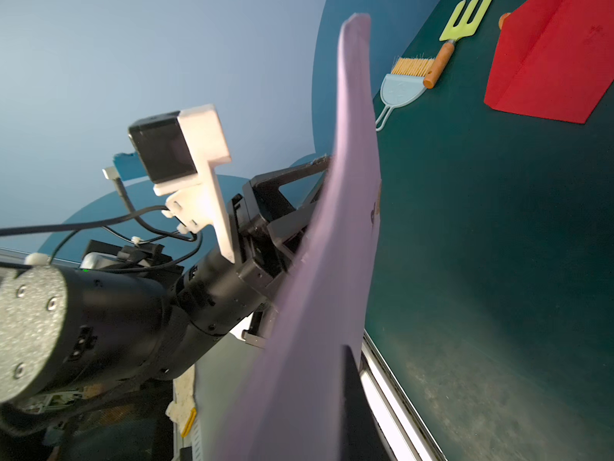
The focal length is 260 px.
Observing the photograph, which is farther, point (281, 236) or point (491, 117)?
point (491, 117)

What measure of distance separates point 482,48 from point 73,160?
28.74 inches

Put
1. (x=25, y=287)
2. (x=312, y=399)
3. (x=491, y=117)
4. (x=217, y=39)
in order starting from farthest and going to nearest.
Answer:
(x=217, y=39), (x=491, y=117), (x=25, y=287), (x=312, y=399)

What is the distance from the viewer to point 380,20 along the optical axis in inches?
20.34

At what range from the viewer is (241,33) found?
45.8cm

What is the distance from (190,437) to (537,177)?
85.4 cm

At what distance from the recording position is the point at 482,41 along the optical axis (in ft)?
1.351

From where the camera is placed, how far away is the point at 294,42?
49.4 centimetres

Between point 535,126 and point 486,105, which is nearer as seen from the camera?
point 535,126

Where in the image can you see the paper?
(337, 259)

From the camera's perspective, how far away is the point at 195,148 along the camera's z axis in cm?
14.7

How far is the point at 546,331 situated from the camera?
0.258 metres

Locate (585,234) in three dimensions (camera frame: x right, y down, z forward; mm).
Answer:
(299, 5, 254)

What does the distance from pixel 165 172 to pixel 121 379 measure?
0.121 metres

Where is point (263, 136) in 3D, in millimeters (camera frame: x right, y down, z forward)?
(-92, -192, 567)

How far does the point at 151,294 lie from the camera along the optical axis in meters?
0.171

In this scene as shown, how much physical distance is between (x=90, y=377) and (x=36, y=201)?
1.658ft

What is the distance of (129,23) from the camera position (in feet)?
1.324
